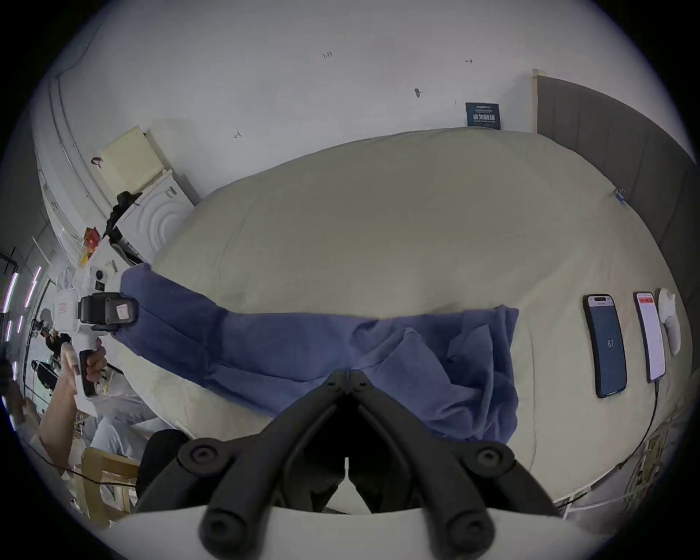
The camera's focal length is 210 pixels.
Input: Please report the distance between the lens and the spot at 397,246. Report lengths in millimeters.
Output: approx. 330 mm
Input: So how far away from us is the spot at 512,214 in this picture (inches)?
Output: approx. 11.6 in
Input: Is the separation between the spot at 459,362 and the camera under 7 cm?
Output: no
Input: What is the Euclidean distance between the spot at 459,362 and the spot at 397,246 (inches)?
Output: approx. 8.3 in
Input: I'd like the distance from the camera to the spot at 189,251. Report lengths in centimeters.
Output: approx. 62.3 cm
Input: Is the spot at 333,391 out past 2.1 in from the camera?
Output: yes
